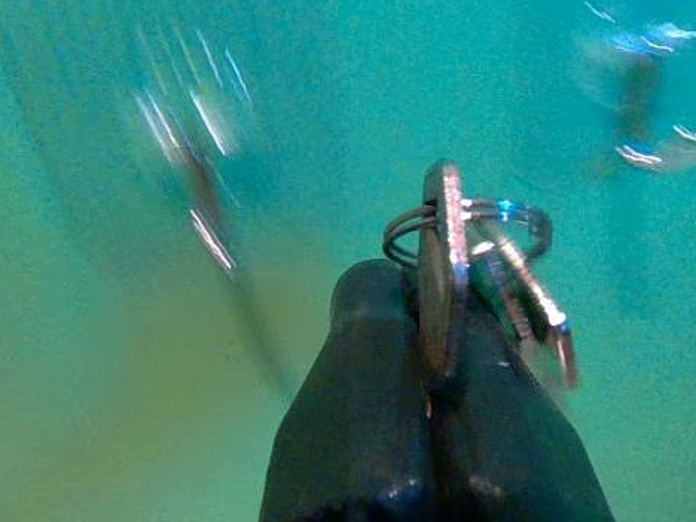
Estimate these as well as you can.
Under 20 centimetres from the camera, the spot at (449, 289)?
Yep.
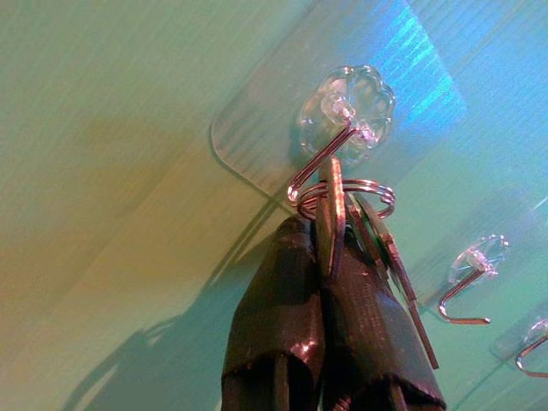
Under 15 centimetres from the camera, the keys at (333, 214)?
Yep.
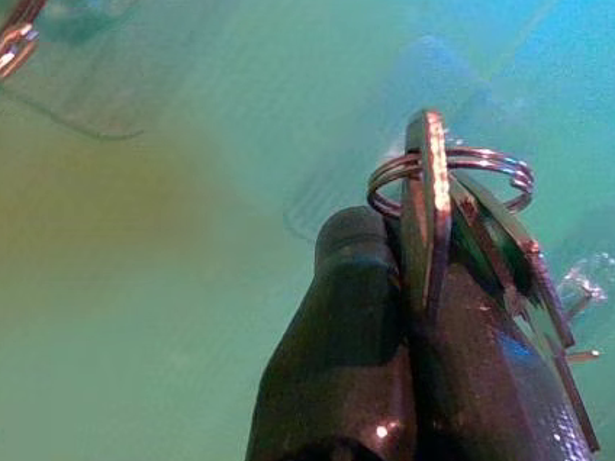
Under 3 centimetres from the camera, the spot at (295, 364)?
Nope.
